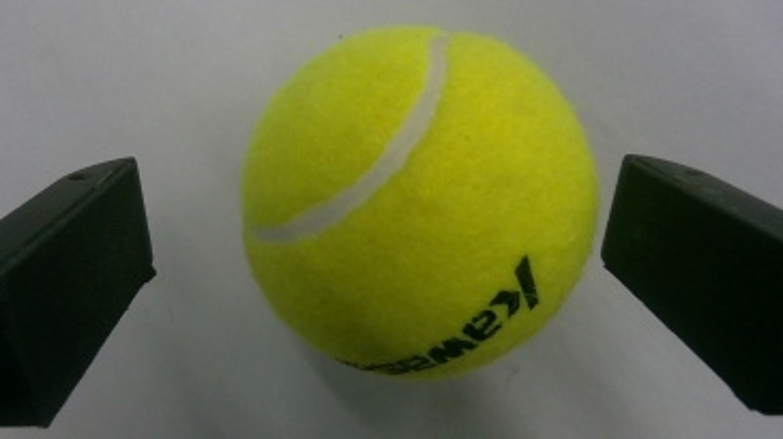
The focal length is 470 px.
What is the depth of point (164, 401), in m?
0.125
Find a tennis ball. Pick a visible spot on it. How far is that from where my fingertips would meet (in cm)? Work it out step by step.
Where the fingertips would meet: pixel (378, 217), depth ≈ 11.2 cm
Tennis ball: pixel (421, 170), depth ≈ 6.7 cm
Ahead = object depth - fingertip depth = 6.7 - 11.2 = -4.5 cm
Right of the fingertips ≈ 0.2 cm
Down from the fingertips ≈ -1.0 cm
Distance = √(ahead² + right² + down²) = √((-4.5)² + 0.2² + (-1.0)²) = 4.6 cm
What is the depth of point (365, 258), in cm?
7.0
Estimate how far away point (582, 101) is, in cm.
12.9
